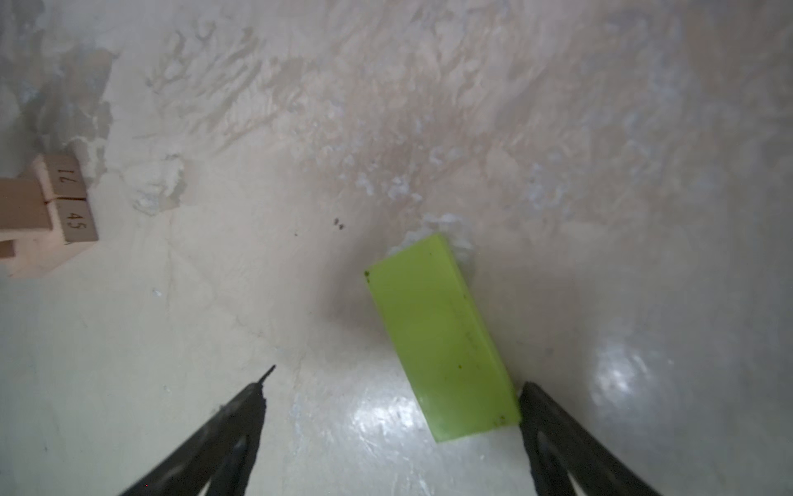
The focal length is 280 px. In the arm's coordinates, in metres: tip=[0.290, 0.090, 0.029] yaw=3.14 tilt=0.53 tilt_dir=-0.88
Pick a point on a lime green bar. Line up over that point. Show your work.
Lime green bar: pixel (455, 370)
Spot straight below the gripper: (405, 376)
Offset right in the image ≈ 0.021 m
Offset up in the image ≈ 0.011 m
Image right, in the arm's axes = (cos(yaw), sin(yaw)) = (cos(3.14), sin(3.14)) = (-1.000, 0.002)
Image up, in the arm's axes = (-sin(yaw), cos(yaw)) = (-0.002, -1.000)
Move = offset right × image right + offset up × image up = 0.021 × (-1.000, 0.002) + 0.011 × (-0.002, -1.000) = (-0.021, -0.011) m
Goal = tip + move = (0.290, 0.090) + (-0.021, -0.011) = (0.269, 0.079) m
Distance to move = √((-0.021)² + (-0.011)²) = 0.024 m
Lined up before the move (within 0.02 m)? 0.024 ≥ 0.02, so no
